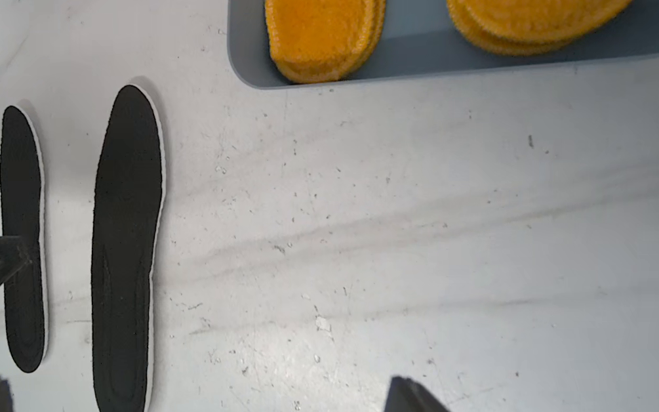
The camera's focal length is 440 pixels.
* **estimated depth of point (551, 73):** 21.4 centimeters
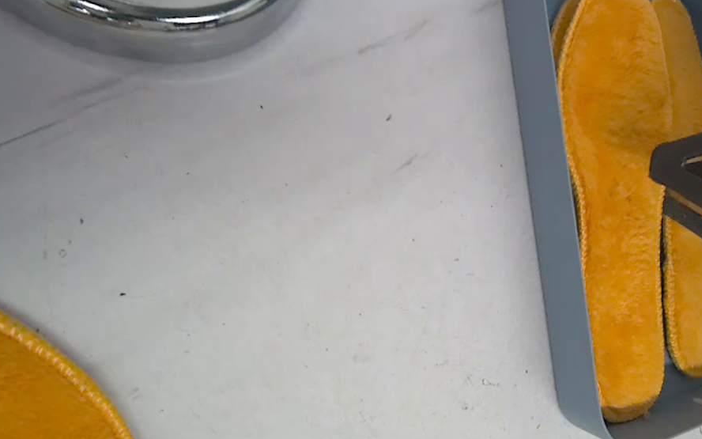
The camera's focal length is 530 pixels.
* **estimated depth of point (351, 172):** 25.8 centimeters
